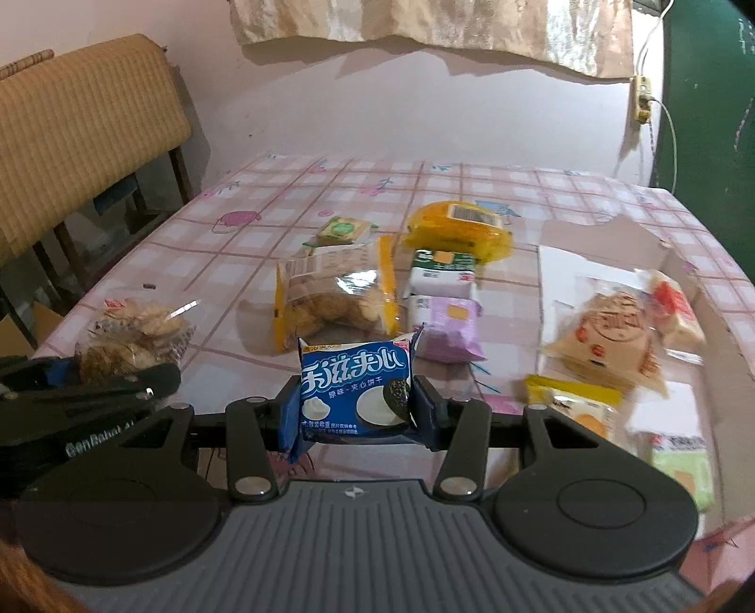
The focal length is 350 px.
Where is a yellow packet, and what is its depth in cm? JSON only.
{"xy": [458, 231], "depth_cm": 29.3}
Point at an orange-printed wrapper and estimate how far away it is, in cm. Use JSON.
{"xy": [609, 340], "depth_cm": 17.6}
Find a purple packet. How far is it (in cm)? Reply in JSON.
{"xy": [446, 326], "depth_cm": 22.8}
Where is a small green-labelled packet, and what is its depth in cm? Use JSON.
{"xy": [342, 231], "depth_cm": 34.7}
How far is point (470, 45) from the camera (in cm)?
73.5
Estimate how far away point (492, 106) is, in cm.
86.2
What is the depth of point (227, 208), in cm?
45.4
